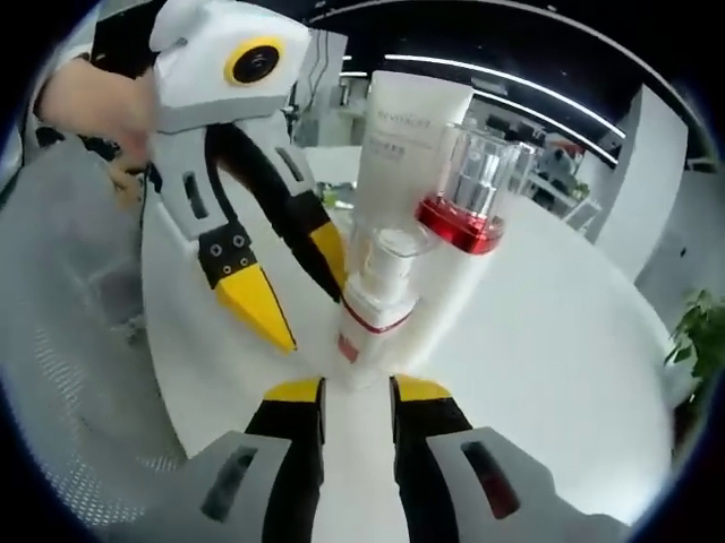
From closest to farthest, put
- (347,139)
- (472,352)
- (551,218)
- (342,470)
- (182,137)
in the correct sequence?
(182,137) < (342,470) < (472,352) < (551,218) < (347,139)

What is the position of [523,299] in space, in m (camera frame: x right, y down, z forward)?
(0.224, 0.036, 0.268)

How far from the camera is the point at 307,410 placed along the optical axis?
77 millimetres

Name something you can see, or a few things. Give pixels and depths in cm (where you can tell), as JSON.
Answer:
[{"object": "small bottle", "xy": [381, 301], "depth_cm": 9.8}, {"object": "basket", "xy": [79, 339]}, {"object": "pump bottle", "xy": [471, 222], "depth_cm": 8.8}, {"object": "tube", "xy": [408, 129], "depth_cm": 10.5}]

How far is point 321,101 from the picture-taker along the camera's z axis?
3134mm

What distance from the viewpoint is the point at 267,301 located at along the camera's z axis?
0.103 metres

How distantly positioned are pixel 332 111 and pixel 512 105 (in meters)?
3.593

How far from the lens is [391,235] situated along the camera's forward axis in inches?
3.59

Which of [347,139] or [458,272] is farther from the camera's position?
[347,139]

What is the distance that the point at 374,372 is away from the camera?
13.4 cm

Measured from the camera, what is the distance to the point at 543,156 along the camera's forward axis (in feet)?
9.244

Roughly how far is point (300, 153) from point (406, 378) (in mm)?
143

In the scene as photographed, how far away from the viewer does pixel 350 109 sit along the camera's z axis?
293.7 cm

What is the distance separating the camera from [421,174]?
0.369ft

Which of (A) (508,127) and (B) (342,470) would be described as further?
(A) (508,127)

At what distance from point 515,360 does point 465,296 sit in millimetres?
150

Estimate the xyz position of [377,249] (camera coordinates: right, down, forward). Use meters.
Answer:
(0.007, -0.009, 0.091)

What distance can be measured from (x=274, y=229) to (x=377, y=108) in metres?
0.094
